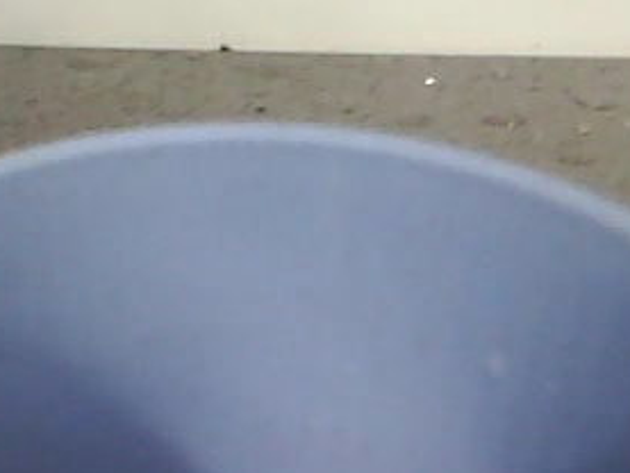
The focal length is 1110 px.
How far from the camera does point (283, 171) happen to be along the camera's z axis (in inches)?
4.63

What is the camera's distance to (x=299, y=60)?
0.393 meters

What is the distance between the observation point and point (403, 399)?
0.123 meters

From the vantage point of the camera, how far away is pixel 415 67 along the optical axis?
394 mm

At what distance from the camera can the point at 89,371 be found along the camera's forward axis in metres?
0.120

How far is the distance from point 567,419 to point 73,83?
28.7 centimetres

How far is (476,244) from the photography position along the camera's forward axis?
11.3 cm

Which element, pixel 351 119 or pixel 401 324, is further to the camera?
pixel 351 119

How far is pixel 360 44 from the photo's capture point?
39.4 centimetres

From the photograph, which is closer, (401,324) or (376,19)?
(401,324)

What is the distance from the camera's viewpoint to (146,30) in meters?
0.388

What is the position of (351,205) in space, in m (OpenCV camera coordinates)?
(0.004, -0.003, 0.118)

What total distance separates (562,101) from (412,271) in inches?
10.65

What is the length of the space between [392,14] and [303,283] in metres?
0.281

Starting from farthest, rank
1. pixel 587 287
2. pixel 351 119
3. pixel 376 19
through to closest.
pixel 376 19
pixel 351 119
pixel 587 287

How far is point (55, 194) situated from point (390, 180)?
3.4 centimetres

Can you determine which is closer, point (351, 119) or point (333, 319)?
point (333, 319)

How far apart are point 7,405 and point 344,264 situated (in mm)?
39

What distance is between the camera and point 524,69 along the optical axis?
395 mm

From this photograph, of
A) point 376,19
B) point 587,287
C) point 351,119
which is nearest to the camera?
point 587,287

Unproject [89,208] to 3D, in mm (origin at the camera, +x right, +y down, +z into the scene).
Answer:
(-23, -3, 114)

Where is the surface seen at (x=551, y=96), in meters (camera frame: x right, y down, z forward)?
(0.078, -0.046, 0.377)

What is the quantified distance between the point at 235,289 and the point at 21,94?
25.7 cm
